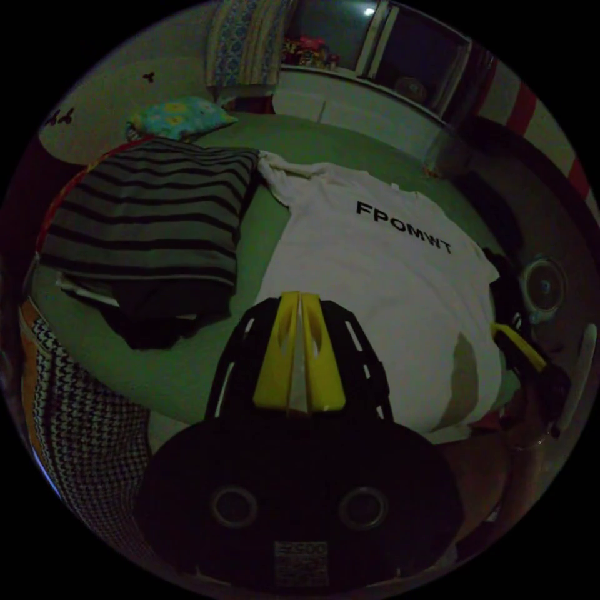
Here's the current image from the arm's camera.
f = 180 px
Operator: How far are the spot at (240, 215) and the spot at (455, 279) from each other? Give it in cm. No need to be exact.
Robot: The distance is about 78 cm.
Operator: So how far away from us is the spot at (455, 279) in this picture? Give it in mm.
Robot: The spot at (455, 279) sits about 515 mm away.
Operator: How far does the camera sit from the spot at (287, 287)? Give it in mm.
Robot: Close to 403 mm.
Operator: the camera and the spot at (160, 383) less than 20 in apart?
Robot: Yep
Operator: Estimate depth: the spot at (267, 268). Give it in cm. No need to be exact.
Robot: Its depth is about 42 cm.
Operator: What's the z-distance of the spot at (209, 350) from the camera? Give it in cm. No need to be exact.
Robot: Depth: 34 cm.
